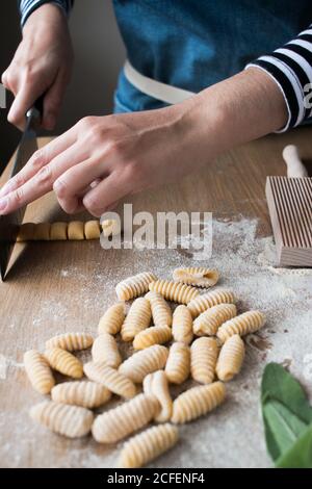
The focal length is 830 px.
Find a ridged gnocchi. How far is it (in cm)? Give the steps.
Location: (125, 419)
Endpoints: (94, 436), (157, 401)
Size in the image = √((157 − 94)² + (436 − 401)²) = 72 px
Actual size ≈ 4.3 cm
Distance = focal length × actual size ÷ size in the image = 830 × 4.3 ÷ 72 = 49.6 cm
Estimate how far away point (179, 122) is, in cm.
58.0
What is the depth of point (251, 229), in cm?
65.5
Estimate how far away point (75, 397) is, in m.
0.51
